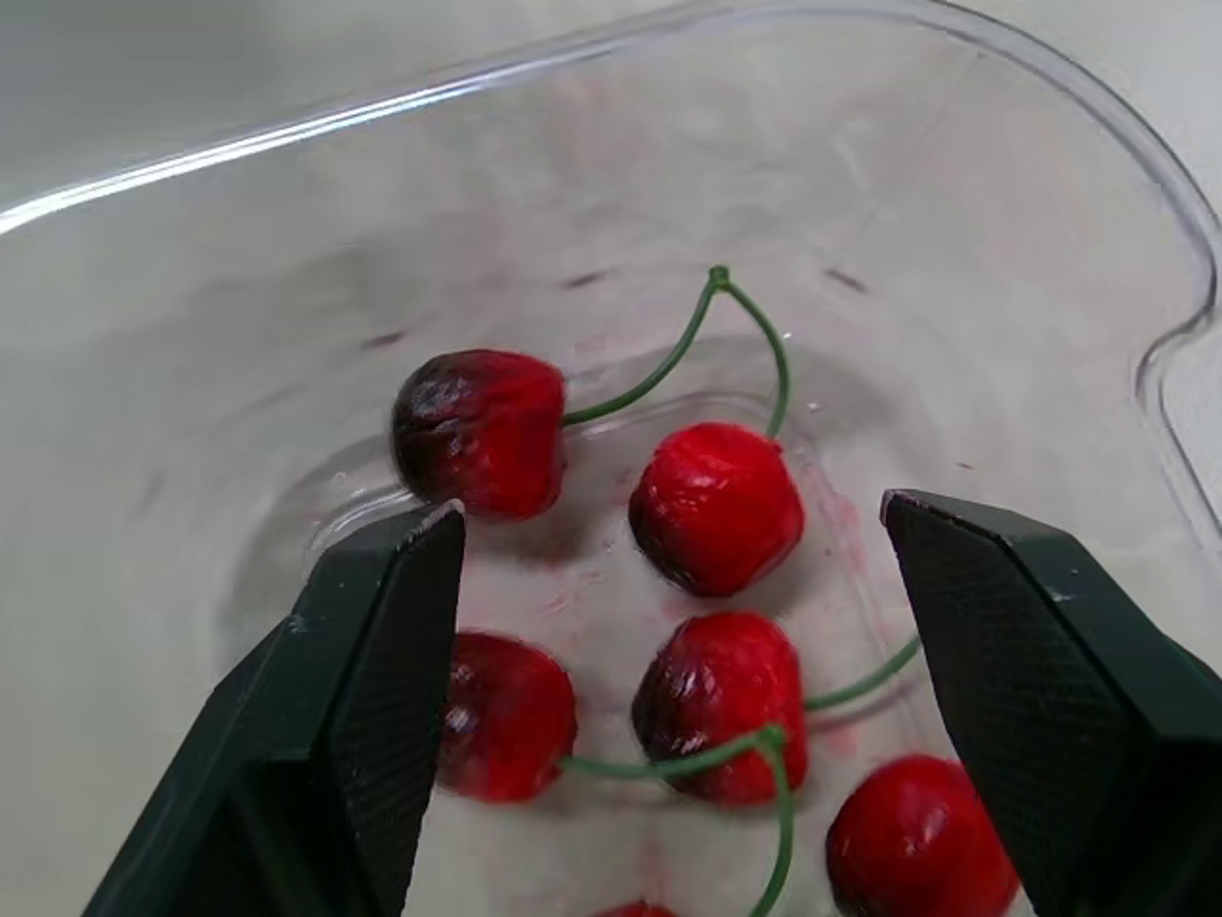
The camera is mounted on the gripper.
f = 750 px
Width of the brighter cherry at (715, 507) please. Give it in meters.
0.030 meters
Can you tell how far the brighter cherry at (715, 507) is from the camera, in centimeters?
12.8 centimeters
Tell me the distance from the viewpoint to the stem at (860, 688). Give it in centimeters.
14.2 centimeters
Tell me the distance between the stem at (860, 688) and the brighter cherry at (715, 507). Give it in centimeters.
4.9 centimeters
